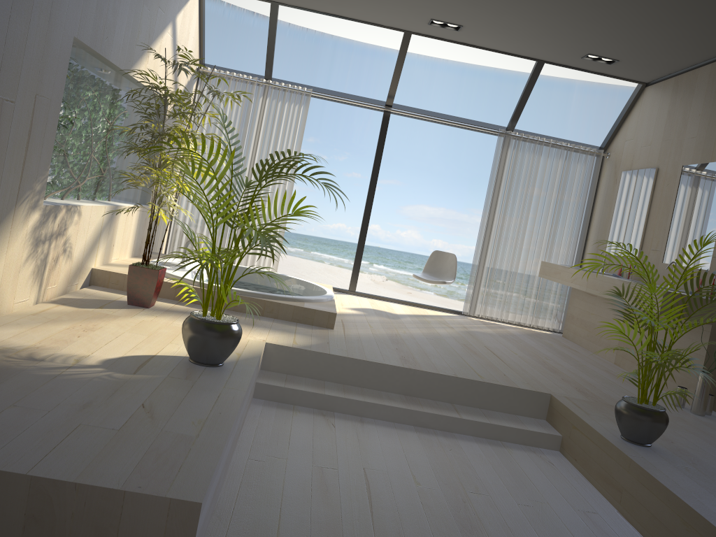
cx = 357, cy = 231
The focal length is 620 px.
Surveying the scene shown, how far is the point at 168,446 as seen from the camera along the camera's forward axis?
206 centimetres

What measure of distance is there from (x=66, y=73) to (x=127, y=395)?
1986 mm

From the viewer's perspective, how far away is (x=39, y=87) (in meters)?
3.21

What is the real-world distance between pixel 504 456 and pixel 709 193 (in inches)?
117

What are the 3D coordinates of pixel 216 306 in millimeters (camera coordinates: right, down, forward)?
(-716, 380, 3129)

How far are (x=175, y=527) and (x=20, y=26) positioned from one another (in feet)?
7.87

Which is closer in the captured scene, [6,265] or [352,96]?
[6,265]

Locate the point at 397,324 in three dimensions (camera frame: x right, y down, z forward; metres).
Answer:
(0.35, 0.82, 5.43)

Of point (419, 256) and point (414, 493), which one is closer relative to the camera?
point (414, 493)

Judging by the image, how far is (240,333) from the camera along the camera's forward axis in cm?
311

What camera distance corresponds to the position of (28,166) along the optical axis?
3.25m

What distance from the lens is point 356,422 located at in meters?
3.47

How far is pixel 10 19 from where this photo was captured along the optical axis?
111 inches

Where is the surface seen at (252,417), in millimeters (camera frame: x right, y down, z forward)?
(-554, 971, 3236)

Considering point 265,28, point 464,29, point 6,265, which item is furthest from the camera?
point 265,28

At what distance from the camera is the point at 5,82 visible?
2.87 meters

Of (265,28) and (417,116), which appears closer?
(417,116)

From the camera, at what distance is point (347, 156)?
17016 millimetres

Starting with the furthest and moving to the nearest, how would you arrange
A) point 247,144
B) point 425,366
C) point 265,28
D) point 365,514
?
point 265,28 > point 247,144 > point 425,366 > point 365,514

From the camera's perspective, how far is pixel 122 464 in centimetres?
187

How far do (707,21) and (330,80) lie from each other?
13.0 meters

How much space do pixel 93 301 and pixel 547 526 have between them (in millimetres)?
2966

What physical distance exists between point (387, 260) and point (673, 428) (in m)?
13.5
